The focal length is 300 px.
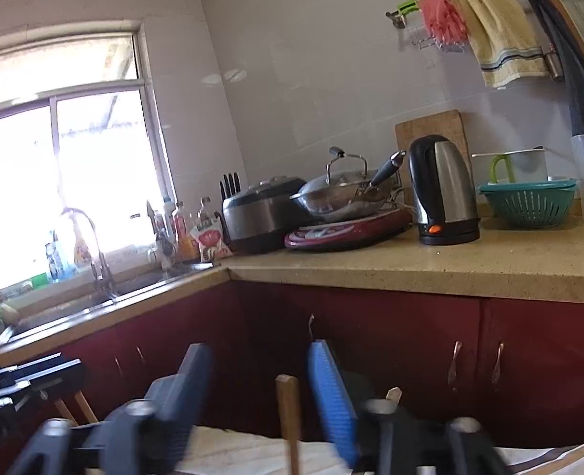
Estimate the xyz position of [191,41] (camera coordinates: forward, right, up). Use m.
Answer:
(1.531, -0.593, 1.304)

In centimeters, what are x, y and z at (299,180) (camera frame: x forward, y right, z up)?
(111.3, 3.1, 21.8)

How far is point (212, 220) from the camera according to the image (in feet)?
4.008

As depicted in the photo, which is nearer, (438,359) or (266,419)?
(438,359)

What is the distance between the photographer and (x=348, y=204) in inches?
31.72

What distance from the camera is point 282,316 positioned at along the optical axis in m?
0.770

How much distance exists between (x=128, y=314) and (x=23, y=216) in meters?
0.922

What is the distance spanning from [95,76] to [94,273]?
1.181 metres

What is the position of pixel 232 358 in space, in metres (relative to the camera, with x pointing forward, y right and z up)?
(0.886, -0.189, -0.389)

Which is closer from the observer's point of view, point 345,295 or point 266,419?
point 345,295

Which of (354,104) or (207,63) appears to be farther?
(207,63)

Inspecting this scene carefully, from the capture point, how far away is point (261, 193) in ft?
3.226

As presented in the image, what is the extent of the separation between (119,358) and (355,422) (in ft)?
2.591

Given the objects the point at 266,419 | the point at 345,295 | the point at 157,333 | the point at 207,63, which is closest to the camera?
the point at 345,295

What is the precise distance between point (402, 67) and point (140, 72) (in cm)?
142.6

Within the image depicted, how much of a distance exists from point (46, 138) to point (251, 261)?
126.3 cm

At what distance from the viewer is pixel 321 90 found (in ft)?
3.897

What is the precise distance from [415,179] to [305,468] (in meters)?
0.544

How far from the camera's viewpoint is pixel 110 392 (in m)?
0.600

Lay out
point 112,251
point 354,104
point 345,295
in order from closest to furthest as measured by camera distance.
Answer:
point 345,295
point 354,104
point 112,251

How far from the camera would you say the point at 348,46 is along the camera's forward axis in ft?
3.352

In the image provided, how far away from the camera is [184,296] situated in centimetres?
79.7

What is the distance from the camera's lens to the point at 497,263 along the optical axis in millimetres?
384
